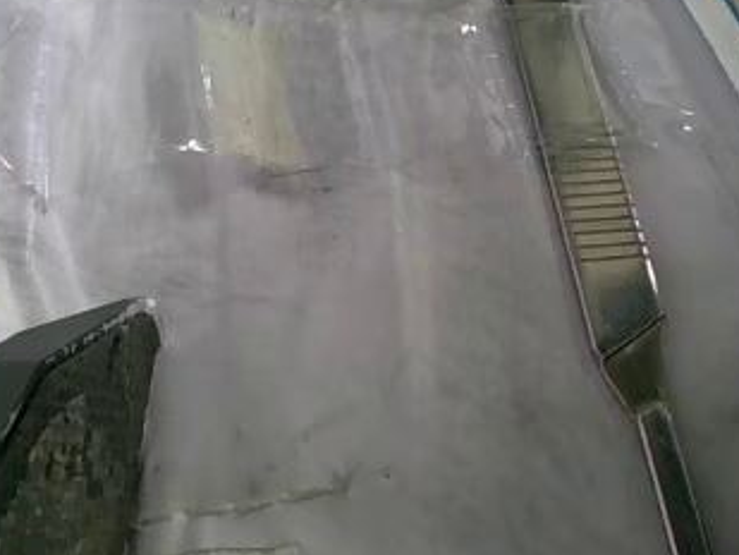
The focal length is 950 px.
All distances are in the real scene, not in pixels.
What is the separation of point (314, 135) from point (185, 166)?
0.017m

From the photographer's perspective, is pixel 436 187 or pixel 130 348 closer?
pixel 130 348

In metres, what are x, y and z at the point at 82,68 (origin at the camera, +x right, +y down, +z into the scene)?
(-0.038, -0.027, 0.122)

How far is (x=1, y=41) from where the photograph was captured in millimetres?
123

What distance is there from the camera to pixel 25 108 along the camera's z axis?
11.7 cm

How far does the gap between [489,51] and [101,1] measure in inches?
2.15

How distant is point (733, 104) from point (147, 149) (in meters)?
0.078

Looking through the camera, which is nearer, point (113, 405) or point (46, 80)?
point (113, 405)

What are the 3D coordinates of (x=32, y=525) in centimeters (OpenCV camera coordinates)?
(-2.4, 1.8, 6.8)

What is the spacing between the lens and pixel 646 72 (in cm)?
12.8

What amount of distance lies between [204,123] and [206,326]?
0.029 m

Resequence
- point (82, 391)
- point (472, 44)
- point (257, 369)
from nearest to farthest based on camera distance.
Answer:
point (82, 391), point (257, 369), point (472, 44)

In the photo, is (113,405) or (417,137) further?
(417,137)

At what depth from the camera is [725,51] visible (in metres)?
0.130

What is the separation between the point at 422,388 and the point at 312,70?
0.049 metres

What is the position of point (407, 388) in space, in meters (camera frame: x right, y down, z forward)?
(0.004, 0.012, 0.100)

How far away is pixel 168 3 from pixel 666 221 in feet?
0.243

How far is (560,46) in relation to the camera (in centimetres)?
13.0

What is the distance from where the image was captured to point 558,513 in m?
0.093

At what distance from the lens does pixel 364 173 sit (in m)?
0.116

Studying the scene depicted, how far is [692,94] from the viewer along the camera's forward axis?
12.6cm

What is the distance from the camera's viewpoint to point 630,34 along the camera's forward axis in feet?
0.435

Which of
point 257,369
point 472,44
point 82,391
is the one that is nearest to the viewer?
point 82,391
